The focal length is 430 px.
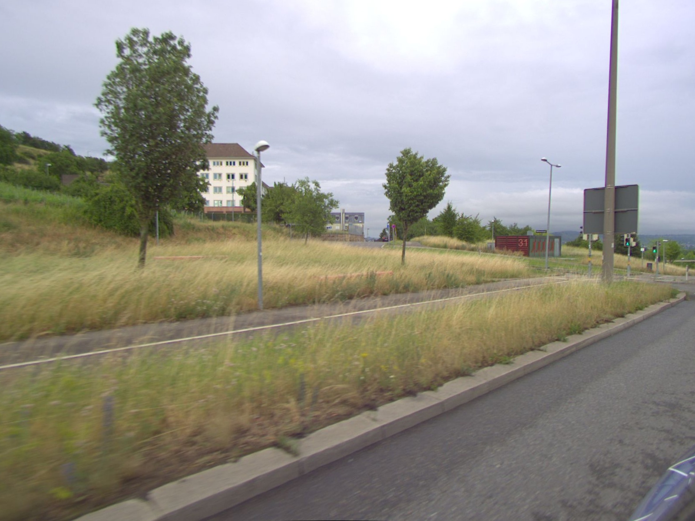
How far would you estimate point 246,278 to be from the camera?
38.8 feet

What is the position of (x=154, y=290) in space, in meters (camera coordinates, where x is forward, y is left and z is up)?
(9.73, 4.40, -0.65)

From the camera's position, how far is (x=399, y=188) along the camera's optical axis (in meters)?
21.5

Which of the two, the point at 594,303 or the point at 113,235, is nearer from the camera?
the point at 594,303

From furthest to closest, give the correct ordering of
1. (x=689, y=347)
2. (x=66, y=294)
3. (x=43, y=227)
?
(x=43, y=227) > (x=66, y=294) > (x=689, y=347)

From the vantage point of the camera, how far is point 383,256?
26.1 m

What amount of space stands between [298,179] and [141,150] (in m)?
27.0

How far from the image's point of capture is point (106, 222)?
34.3 m

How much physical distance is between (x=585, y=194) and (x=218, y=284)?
15027 millimetres

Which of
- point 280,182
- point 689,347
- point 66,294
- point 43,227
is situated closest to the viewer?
point 689,347

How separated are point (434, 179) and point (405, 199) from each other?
71.2 inches

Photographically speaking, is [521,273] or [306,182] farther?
[306,182]

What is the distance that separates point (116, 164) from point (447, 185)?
50.4 feet

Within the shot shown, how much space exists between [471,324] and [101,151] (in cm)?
1132

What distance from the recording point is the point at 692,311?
460 inches

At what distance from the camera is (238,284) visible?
12.0 meters

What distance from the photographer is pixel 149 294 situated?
9.58 m

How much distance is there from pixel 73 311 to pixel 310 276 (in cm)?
597

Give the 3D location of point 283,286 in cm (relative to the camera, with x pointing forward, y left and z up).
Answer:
(1200, 178, -71)

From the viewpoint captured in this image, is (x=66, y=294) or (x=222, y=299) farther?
(x=222, y=299)

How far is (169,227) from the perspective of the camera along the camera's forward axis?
38.9 meters

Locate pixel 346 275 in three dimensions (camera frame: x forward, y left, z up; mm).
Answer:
(14436, 46, -493)

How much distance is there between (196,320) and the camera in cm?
929
